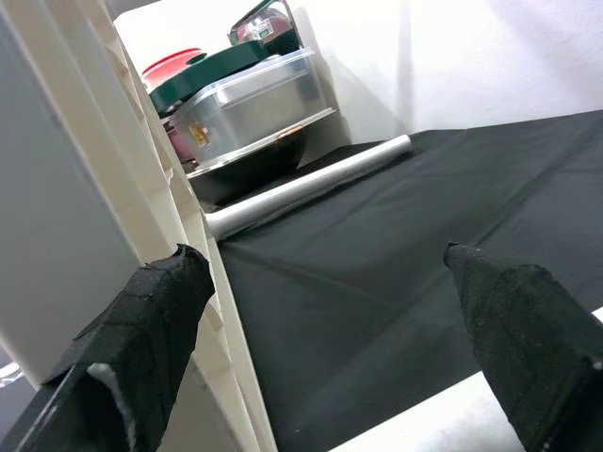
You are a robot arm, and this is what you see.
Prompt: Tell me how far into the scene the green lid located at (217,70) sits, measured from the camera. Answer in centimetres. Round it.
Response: 76 centimetres

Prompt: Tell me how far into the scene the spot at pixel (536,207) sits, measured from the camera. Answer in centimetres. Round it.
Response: 33 centimetres

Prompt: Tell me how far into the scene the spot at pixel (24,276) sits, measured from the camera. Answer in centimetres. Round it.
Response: 8 centimetres

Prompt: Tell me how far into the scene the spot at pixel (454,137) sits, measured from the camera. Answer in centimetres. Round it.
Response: 63 centimetres

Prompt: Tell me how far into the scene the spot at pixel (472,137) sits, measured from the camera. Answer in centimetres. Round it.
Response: 59 centimetres

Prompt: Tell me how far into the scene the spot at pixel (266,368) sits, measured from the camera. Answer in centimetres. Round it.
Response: 26 centimetres

